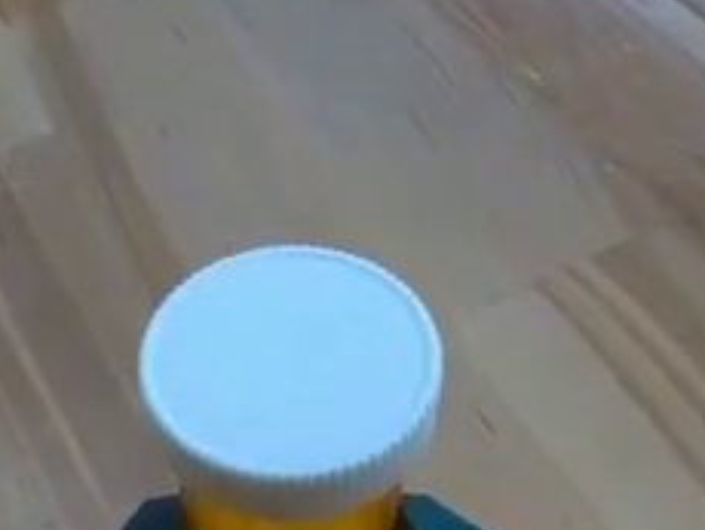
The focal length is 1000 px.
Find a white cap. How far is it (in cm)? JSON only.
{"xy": [292, 356], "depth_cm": 8.8}
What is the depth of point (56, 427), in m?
0.168
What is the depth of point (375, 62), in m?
0.214
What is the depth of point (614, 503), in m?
0.145
